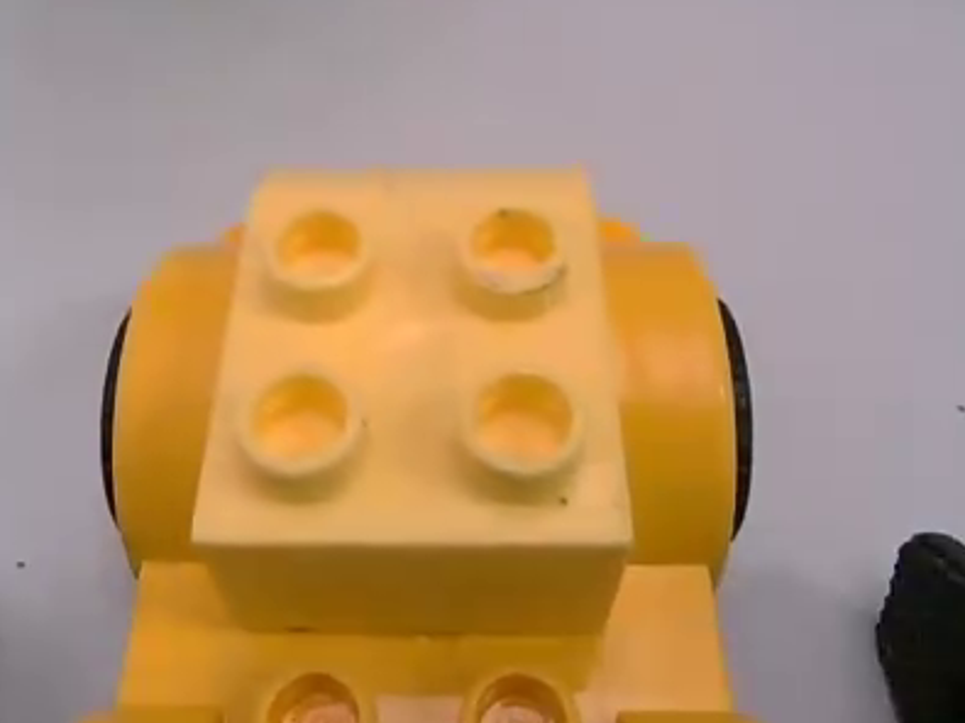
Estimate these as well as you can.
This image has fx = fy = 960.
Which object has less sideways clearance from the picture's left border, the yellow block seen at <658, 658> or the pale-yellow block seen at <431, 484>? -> The pale-yellow block.
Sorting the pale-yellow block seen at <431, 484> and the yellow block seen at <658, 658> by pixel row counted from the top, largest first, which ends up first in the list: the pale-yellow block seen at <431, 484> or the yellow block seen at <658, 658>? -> The yellow block.
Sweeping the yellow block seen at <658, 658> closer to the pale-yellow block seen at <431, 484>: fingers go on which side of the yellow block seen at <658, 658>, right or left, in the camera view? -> Right.
